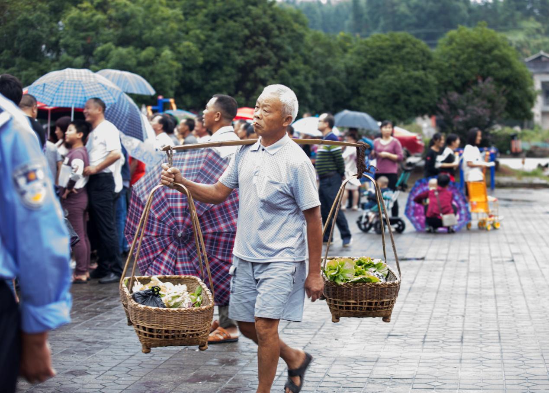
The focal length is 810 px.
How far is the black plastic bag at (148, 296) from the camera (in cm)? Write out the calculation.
Opposite edges: (132, 297), (161, 297)
Actual span ≈ 16.7 cm
Span in pixels = 161 - 132 = 29 px
Distance = focal length · actual span / span in pixels = 810 · 16.7 / 29 = 466.4 cm
